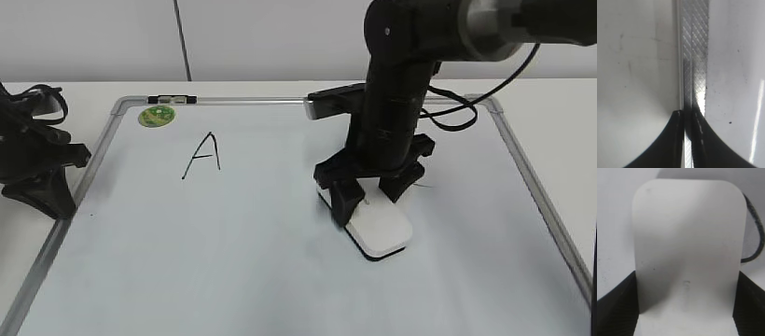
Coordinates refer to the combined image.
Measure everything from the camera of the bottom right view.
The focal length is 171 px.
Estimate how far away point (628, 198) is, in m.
0.135
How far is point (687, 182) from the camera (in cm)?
8.9
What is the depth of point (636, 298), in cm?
10.2
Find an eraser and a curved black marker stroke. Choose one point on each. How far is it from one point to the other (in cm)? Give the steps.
Eraser: at (686, 238), depth: about 9.4 cm
Curved black marker stroke: at (762, 235), depth: about 13.2 cm
Gap across the image: about 5.8 cm
Depth gap = 13.2 - 9.4 = 3.8 cm
Distance = sqrt(gap across the image^2 + depth gap^2) = sqrt(5.8^2 + 3.8^2) = 6.9 cm
